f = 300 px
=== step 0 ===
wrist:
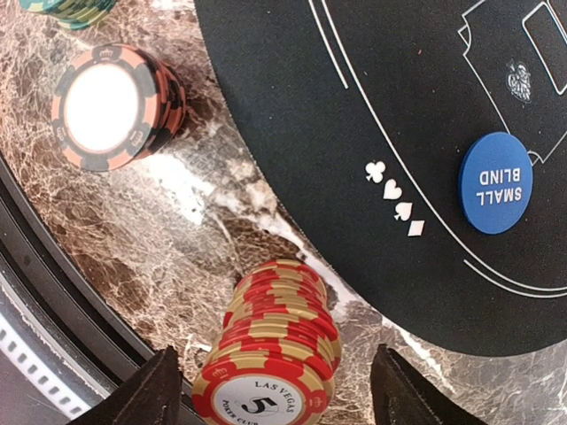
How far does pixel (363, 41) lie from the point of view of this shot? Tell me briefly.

Close to 105 millimetres.

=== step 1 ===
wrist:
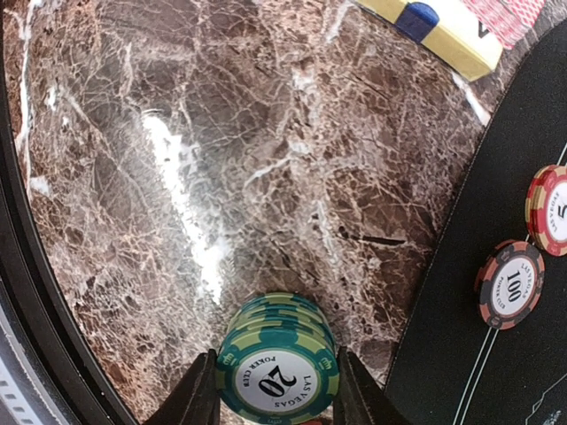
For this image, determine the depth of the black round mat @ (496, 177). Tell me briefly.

The black round mat @ (496, 177) sits about 102 millimetres away.

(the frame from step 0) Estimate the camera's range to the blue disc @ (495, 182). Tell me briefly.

That's 115 millimetres.

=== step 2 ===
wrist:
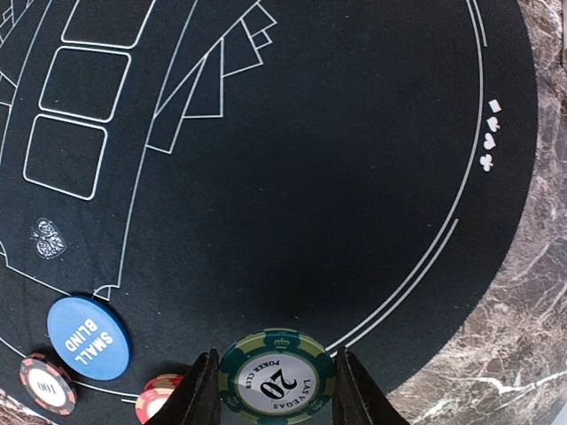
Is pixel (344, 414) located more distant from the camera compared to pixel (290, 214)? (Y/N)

N.

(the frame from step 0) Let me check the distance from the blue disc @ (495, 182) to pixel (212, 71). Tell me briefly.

About 133 millimetres, straight-line.

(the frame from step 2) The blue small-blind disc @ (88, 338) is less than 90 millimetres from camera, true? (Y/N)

N.

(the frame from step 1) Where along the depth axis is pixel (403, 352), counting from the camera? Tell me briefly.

Its depth is about 111 millimetres.

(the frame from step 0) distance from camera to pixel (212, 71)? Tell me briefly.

Around 109 millimetres.

